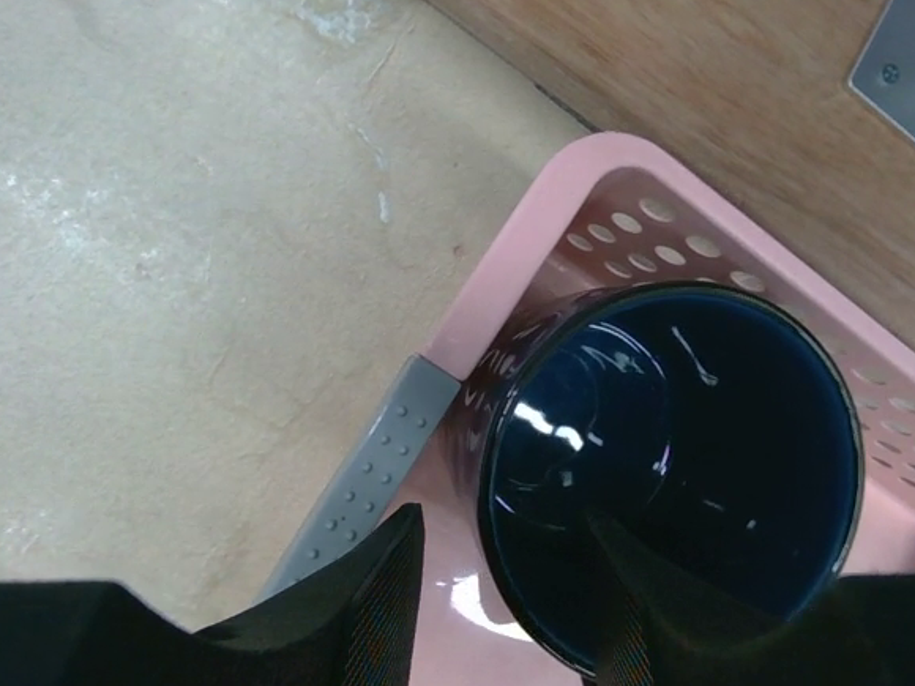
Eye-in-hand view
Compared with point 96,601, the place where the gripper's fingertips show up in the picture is higher.
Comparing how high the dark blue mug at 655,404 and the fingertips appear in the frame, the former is higher.
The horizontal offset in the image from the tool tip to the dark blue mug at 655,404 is 0.046 metres to the right.
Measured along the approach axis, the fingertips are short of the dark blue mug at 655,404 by 0.055 metres.
